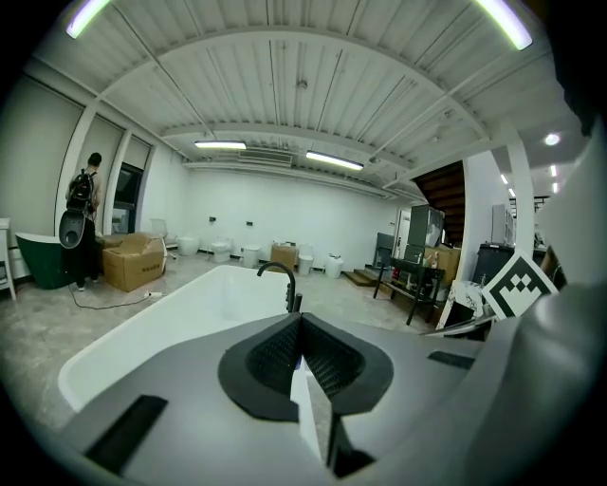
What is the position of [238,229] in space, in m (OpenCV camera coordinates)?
(-1.679, -0.421, 3.698)

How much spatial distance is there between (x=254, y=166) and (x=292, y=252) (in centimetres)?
230.7

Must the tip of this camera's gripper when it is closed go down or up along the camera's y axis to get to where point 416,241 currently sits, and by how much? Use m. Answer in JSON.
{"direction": "up", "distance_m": 0.115}

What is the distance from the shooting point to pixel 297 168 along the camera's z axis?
371.3 centimetres

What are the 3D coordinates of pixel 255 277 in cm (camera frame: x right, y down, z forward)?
(-43.1, 31.8, 132.5)

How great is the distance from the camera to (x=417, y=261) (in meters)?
2.010

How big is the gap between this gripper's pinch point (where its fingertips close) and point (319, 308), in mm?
1994

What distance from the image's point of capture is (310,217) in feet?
12.583

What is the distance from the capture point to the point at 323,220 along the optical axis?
152.16 inches

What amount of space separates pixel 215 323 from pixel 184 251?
308.0cm

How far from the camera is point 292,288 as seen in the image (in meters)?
0.642

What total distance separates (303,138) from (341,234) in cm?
263.3

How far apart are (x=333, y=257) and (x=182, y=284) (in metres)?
3.341

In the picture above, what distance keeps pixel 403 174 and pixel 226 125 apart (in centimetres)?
370.1

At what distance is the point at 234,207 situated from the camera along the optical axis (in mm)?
3661

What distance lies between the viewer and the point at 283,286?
132.6 centimetres

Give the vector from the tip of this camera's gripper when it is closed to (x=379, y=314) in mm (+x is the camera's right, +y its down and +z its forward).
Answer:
(1176, 991, 1738)

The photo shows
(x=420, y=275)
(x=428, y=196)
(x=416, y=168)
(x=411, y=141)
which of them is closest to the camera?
(x=420, y=275)

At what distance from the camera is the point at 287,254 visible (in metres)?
3.144

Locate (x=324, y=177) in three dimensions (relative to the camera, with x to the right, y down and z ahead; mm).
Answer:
(613, -1675, 3364)

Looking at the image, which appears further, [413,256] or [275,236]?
[275,236]

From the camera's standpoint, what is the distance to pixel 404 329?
1.434 metres

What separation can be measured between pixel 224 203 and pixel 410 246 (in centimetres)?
465.4

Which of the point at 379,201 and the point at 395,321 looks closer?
the point at 395,321

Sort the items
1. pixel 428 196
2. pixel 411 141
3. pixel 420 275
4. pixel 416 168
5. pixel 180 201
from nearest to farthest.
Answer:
pixel 420 275
pixel 411 141
pixel 416 168
pixel 428 196
pixel 180 201

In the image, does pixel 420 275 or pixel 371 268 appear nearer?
pixel 420 275

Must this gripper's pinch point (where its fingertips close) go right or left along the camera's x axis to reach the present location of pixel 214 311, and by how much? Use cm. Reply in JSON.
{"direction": "left", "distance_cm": 72.9}
